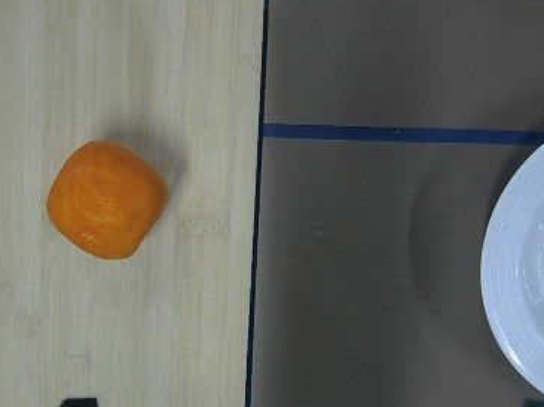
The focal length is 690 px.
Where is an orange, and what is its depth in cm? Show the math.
Position in the image: (107, 201)
Edge pixels: (75, 246), (136, 154)
Apparent size = √((136 - 75)² + (246 - 154)²) = 110 px
True size ≈ 7.0 cm
Depth = focal length · true size / apparent size = 690 · 7.0 / 110 = 43.9 cm
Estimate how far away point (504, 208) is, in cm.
46.8
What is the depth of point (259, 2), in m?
0.472
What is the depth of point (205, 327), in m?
0.504
